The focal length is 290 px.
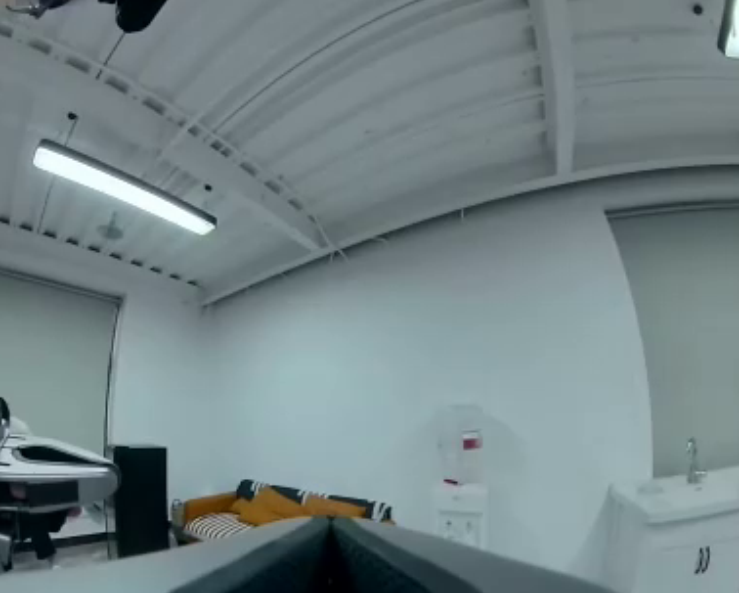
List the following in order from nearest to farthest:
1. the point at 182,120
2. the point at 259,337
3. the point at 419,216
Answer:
the point at 182,120 → the point at 419,216 → the point at 259,337

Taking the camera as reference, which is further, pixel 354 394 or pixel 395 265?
pixel 395 265

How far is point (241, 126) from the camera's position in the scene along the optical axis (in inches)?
68.22

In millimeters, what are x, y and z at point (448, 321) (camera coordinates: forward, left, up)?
(2155, -577, -173)

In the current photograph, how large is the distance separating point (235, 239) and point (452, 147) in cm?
207.7

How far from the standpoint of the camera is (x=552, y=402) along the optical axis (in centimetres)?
164.3

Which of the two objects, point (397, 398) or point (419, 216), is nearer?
point (397, 398)

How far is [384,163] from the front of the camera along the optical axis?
216.7 cm

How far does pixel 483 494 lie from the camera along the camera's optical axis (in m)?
1.361

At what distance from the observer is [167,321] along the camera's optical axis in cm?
313.7

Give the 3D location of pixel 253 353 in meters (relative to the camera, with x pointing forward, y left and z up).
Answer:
(3.009, 1.263, -0.585)

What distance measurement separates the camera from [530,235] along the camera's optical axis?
209.4cm

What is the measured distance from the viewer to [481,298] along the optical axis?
6.904ft

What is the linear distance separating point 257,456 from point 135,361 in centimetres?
179.1

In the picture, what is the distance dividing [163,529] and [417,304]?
8.793ft

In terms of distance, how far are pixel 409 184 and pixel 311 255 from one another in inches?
42.19

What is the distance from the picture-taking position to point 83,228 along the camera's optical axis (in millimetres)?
2159

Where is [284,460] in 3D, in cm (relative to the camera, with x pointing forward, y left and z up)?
(236.3, 77.7, -150.4)

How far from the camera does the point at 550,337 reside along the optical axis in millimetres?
1797

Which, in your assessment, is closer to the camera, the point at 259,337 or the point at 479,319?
the point at 479,319

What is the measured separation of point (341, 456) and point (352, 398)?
500 millimetres

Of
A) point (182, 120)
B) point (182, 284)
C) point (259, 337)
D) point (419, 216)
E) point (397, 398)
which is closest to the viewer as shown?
point (182, 120)

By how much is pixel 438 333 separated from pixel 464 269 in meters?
0.523
